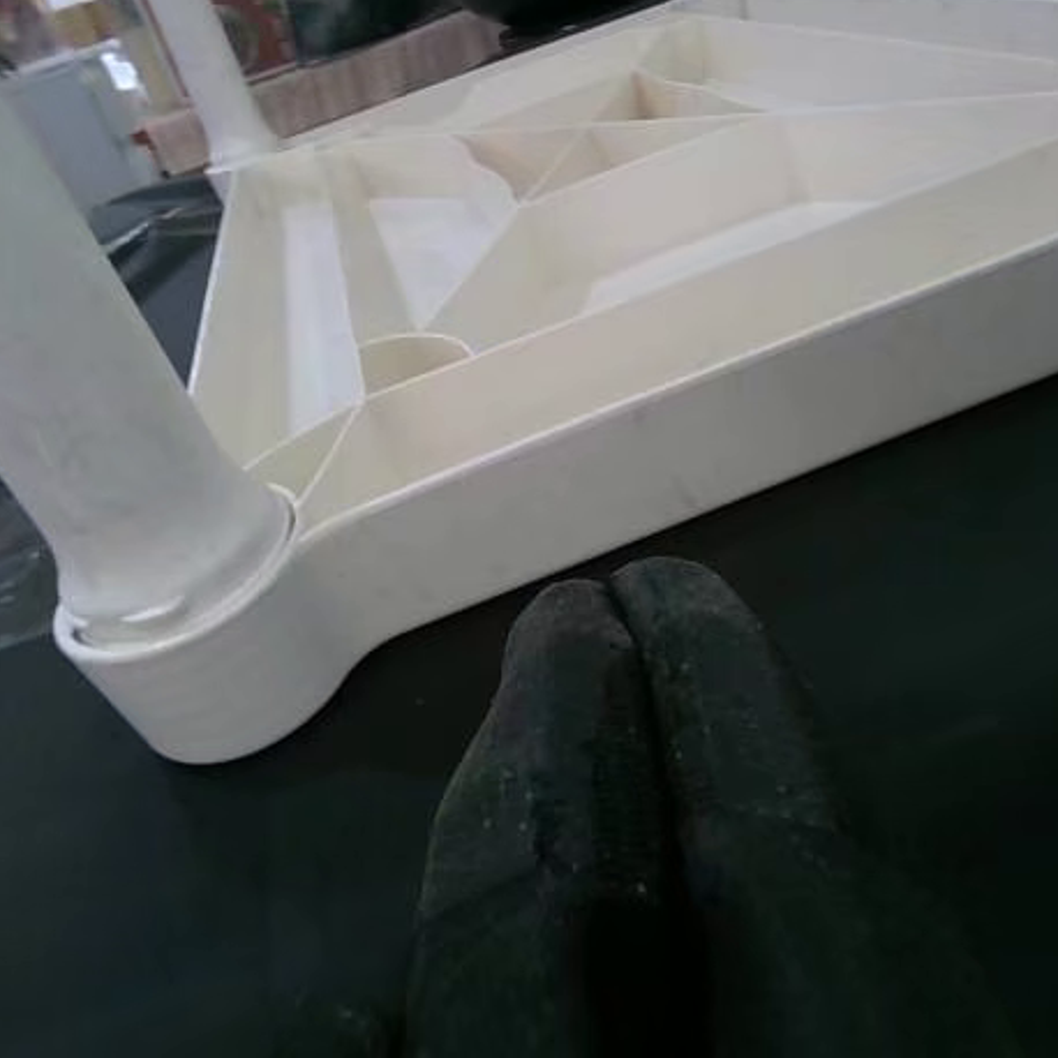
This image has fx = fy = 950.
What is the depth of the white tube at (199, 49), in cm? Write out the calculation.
Actual span ≈ 3.2 cm
Edge pixels: (175, 60), (226, 39)
Apparent span = √((226 − 175)² + (60 − 39)²) = 55 px
Distance from the camera = focal length × actual span ÷ apparent span = 950 × 3.2 ÷ 55 = 55.3 cm
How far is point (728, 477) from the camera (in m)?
0.199
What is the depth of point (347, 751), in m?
0.188
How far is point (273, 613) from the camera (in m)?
0.177
